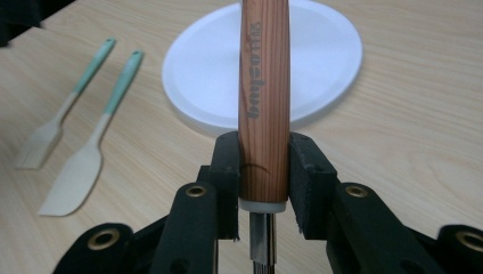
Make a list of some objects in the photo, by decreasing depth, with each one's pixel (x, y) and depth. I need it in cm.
white round plate: [201, 70]; 26.2 cm
white spatula: [40, 145]; 24.9 cm
white spatula: [80, 172]; 22.5 cm

